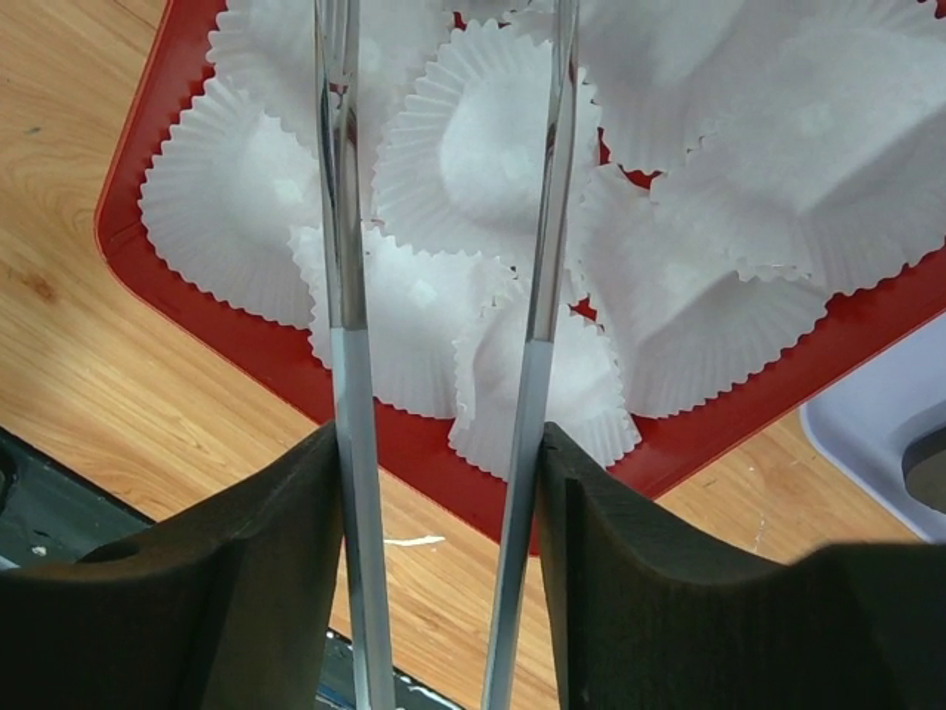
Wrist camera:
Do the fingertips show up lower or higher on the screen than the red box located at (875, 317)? Lower
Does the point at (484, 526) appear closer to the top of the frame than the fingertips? No
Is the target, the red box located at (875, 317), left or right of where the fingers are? Right
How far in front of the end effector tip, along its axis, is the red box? 2.9 centimeters
